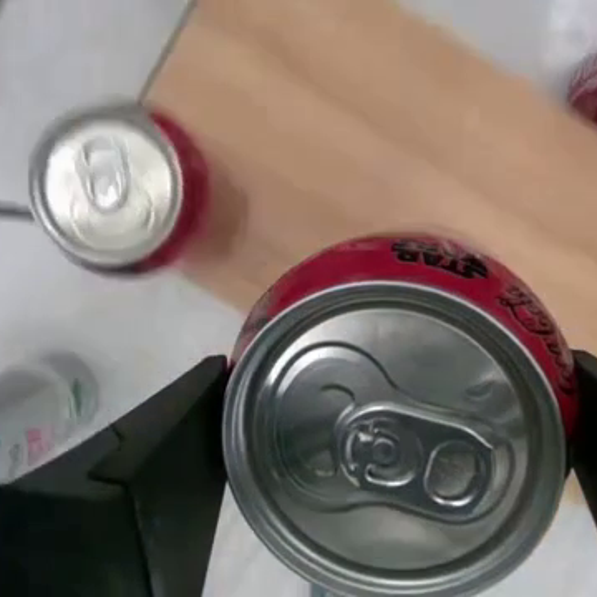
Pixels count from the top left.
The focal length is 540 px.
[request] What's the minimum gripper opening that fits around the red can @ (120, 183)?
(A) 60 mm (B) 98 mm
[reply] (A) 60 mm
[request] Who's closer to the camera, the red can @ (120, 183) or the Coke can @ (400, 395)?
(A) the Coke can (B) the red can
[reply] (A) the Coke can
